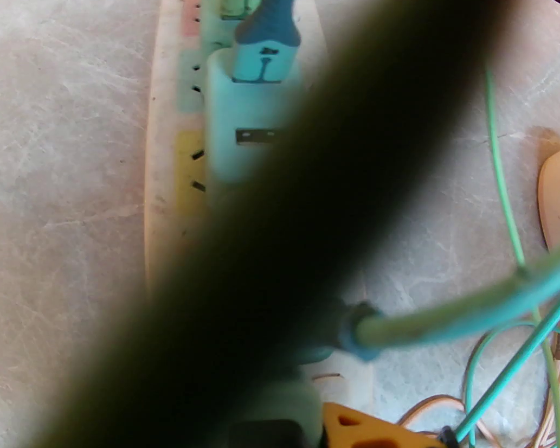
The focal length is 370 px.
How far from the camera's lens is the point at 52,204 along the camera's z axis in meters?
0.14

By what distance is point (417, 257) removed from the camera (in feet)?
0.54

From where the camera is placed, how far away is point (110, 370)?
13.2 cm

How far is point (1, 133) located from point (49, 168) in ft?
0.15

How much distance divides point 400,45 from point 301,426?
21.5 cm

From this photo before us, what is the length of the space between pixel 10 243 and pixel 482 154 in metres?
0.26

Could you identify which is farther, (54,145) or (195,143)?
(54,145)

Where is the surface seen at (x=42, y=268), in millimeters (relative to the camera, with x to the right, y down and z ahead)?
(-107, 20, 137)

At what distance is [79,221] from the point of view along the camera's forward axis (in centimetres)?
14.5

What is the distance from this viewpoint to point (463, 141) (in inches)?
7.40

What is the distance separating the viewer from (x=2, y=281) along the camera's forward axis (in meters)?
0.13

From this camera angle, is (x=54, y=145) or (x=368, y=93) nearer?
(x=54, y=145)

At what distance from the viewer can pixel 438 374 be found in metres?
0.15

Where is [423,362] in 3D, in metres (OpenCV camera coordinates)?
(0.069, 0.065, 0.154)

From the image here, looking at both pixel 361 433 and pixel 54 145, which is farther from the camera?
pixel 54 145

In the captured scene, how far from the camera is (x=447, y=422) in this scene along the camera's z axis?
14.8cm

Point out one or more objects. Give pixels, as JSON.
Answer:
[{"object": "dark blurred cable", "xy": [297, 222]}]

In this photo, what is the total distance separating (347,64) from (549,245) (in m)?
0.17
